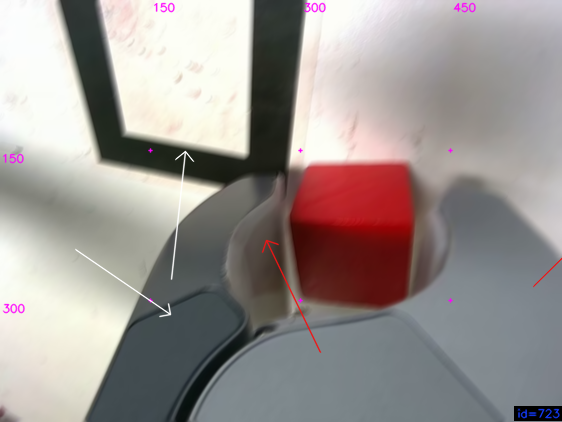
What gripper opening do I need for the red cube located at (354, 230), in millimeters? 39mm
